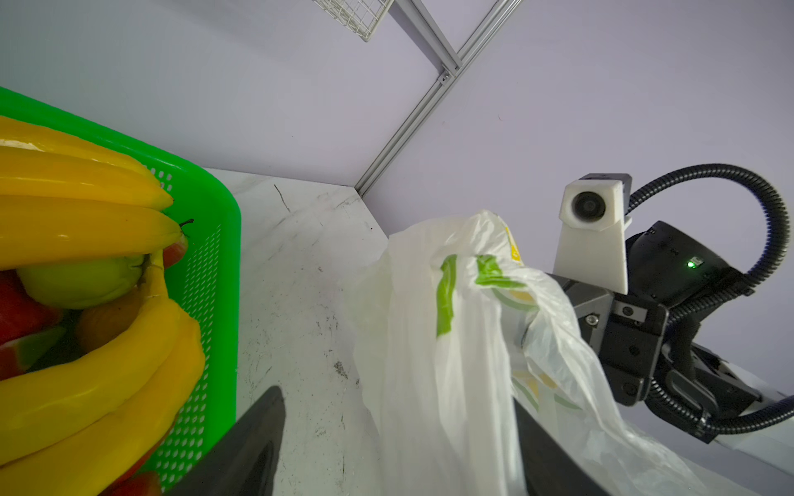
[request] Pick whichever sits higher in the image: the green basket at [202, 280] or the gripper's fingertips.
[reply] the green basket at [202, 280]
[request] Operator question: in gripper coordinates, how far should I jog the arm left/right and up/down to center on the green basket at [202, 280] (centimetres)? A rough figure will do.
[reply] left: 19; down: 7
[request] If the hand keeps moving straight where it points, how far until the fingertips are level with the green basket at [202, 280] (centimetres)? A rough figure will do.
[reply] 19
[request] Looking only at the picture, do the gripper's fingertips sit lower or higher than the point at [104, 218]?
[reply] lower
